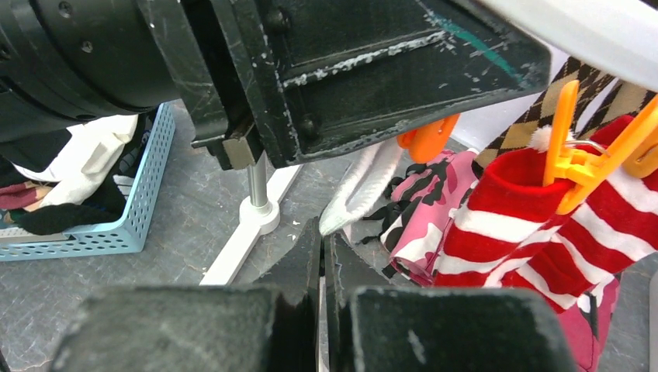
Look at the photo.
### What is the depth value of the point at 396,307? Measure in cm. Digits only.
3.2

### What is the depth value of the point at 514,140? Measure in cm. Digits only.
38.4

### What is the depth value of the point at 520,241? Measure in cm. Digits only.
15.7

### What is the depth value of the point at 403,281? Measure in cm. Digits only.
45.4

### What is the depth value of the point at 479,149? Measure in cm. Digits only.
64.3

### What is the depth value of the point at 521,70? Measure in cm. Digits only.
9.7

